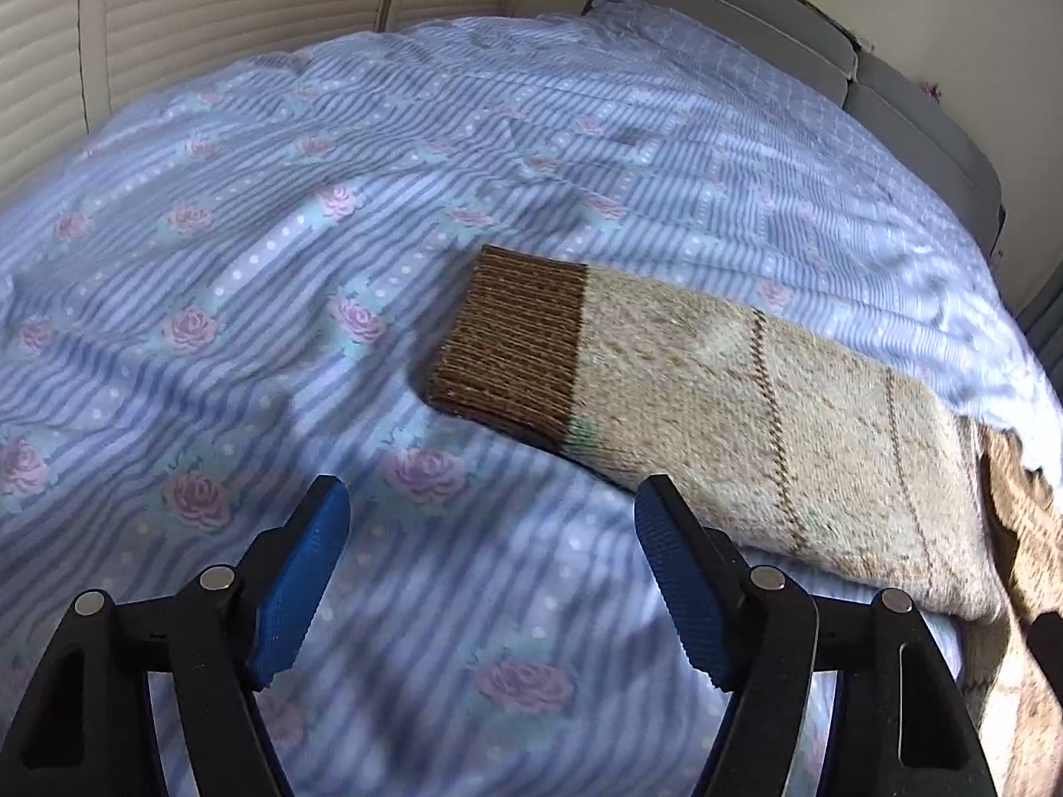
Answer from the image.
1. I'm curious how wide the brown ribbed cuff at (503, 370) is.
Edge to edge, the brown ribbed cuff at (503, 370) spans 45 mm.
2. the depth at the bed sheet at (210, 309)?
Seen from the camera, the bed sheet at (210, 309) lies at a depth of 150 mm.
